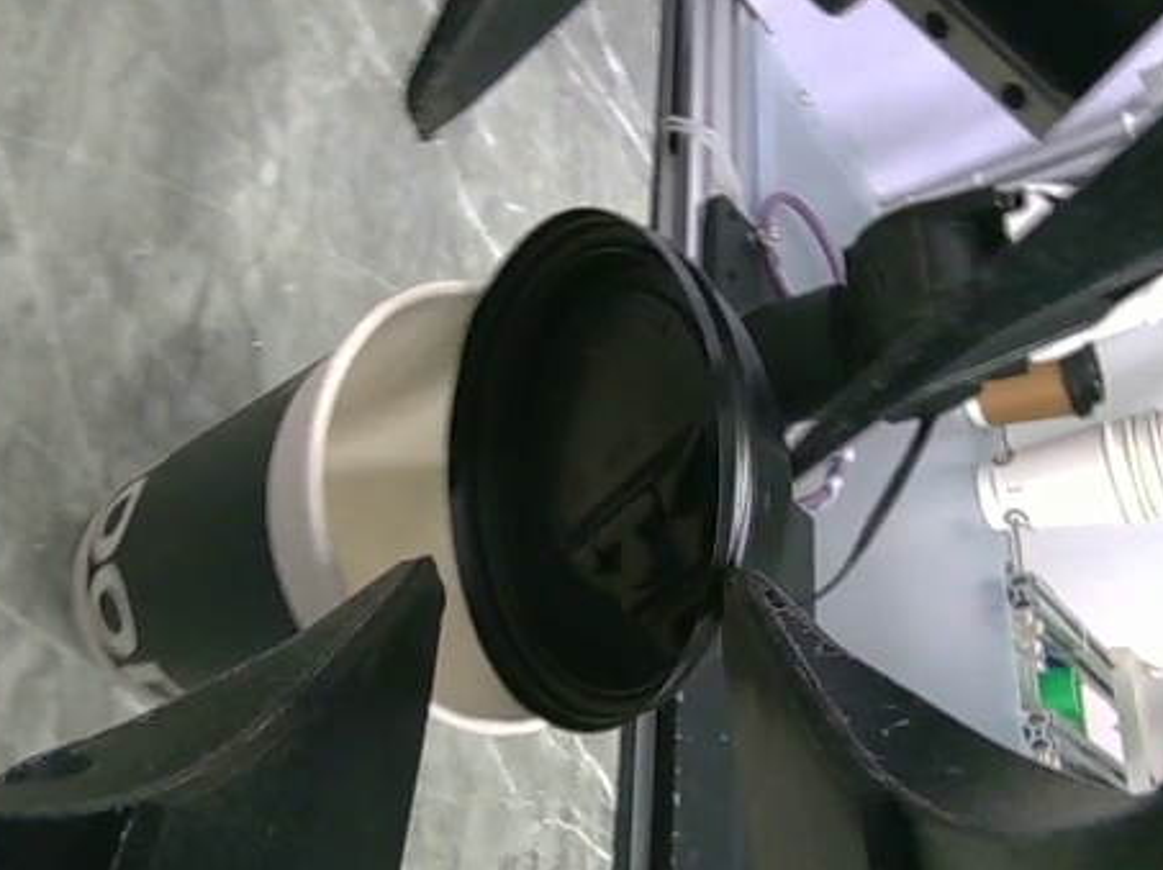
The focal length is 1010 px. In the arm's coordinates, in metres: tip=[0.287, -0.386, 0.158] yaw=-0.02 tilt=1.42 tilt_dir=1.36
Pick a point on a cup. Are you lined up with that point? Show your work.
Cup: pixel (288, 506)
Spot straight below the gripper: (106, 706)
Offset right in the image ≈ -0.024 m (as if seen from straight overhead; perspective puts the point's pixel right of the landing spot)
Offset up in the image ≈ 0.016 m
Image right, in the arm's axes = (cos(yaw), sin(yaw)) = (cos(-0.02), sin(-0.02)) = (1.000, -0.020)
Image up, in the arm's axes = (-sin(yaw), cos(yaw)) = (0.020, 1.000)
Move = offset right × image right + offset up × image up = -0.024 × (1.000, -0.020) + 0.016 × (0.020, 1.000) = (-0.024, 0.016) m
New position = tip + move = (0.287, -0.386) + (-0.024, 0.016) = (0.263, -0.370) m
Distance to move = √((-0.024)² + 0.016²) = 0.029 m
Lined up (within 0.02 m)? 0.029 ≥ 0.02, so no
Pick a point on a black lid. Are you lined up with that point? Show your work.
Black lid: pixel (617, 460)
Spot straight below the gripper: (106, 706)
Offset right in the image ≈ 0.017 m
Offset up in the image ≈ 0.029 m
Image right, in the arm's axes = (cos(yaw), sin(yaw)) = (cos(-0.02), sin(-0.02)) = (1.000, -0.020)
Image up, in the arm's axes = (-sin(yaw), cos(yaw)) = (0.020, 1.000)
Move = offset right × image right + offset up × image up = 0.017 × (1.000, -0.020) + 0.029 × (0.020, 1.000) = (0.018, 0.029) m
New position = tip + move = (0.287, -0.386) + (0.018, 0.029) = (0.305, -0.357) m
Distance to move = √(0.018² + 0.029²) = 0.034 m
Lined up (within 0.02 m)? 0.034 ≥ 0.02, so no
